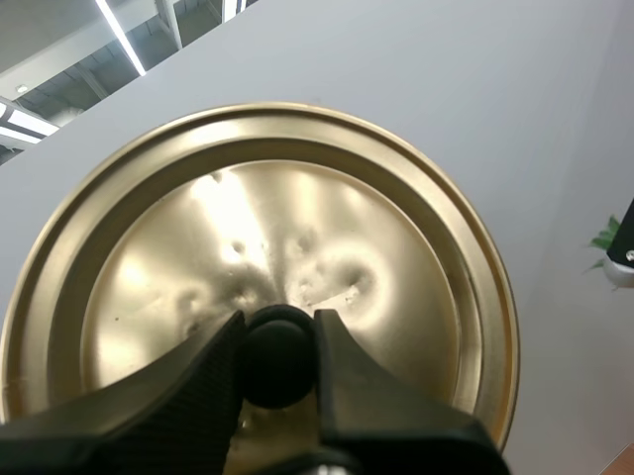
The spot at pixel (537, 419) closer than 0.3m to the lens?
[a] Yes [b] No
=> b
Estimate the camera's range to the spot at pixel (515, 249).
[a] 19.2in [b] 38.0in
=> a
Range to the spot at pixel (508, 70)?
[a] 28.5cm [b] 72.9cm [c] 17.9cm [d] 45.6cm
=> d
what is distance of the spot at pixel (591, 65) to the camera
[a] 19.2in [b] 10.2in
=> a
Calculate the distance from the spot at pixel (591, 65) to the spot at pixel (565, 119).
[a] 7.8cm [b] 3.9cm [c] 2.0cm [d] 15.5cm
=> a
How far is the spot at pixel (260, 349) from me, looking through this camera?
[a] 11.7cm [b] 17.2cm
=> a
